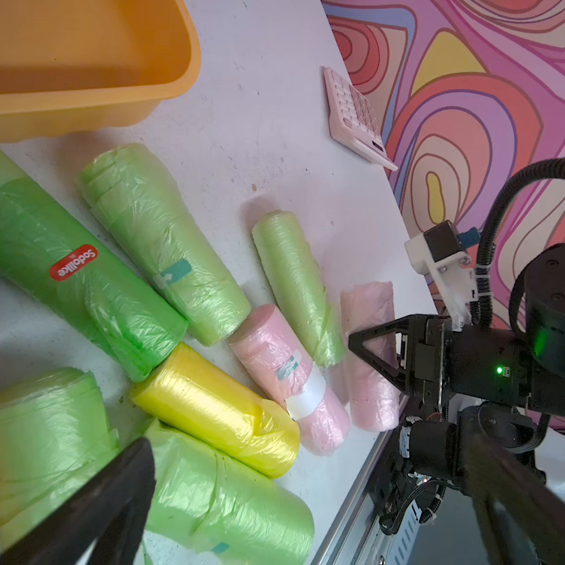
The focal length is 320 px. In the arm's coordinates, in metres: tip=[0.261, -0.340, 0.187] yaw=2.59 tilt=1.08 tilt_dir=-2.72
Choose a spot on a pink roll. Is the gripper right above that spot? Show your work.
Pink roll: pixel (269, 350)
Spot straight below the gripper: (119, 425)
Gap right in the image ≈ 0.087 m
Gap up in the image ≈ 0.050 m
Image right, in the arm's axes = (cos(yaw), sin(yaw)) = (cos(2.59), sin(2.59)) = (-0.852, 0.524)
Image up, in the arm's axes = (-sin(yaw), cos(yaw)) = (-0.524, -0.852)
Move = gap right · image right + gap up · image up = 0.087 · (-0.852, 0.524) + 0.050 · (-0.524, -0.852) = (-0.100, 0.003) m
New position = tip + move = (0.261, -0.340) + (-0.100, 0.003) = (0.161, -0.337) m
Distance to move = √((-0.100)² + 0.003²) = 0.100 m
Lined up (within 0.02 m)? 0.100 ≥ 0.02, so no
